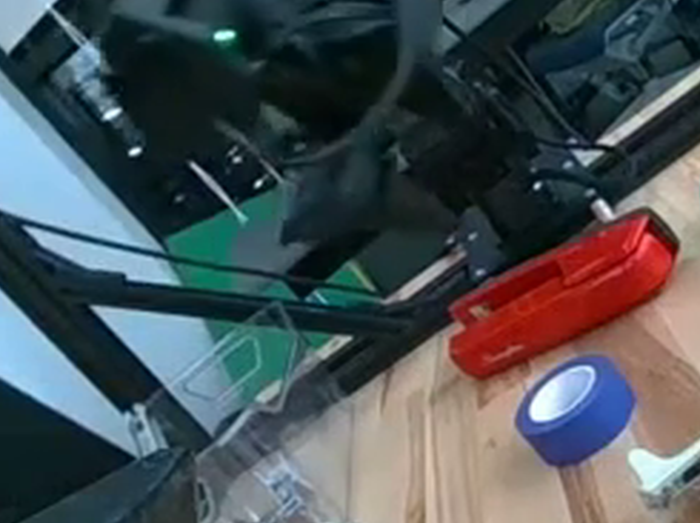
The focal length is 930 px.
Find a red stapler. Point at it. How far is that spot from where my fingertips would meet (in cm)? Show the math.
Where the fingertips would meet: pixel (508, 481), depth ≈ 10.9 cm
Red stapler: pixel (598, 278), depth ≈ 57.9 cm
Forward = object depth − fingertip depth = 57.9 − 10.9 = 47.0 cm
Right of the fingertips ≈ 10.2 cm
Down from the fingertips ≈ -4.6 cm
Distance = √(forward² + right² + down²) = √(47.0² + 10.2² + (-4.6)²) = 48.3 cm
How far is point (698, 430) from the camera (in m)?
0.437
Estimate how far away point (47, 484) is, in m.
3.106
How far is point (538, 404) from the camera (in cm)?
50.5
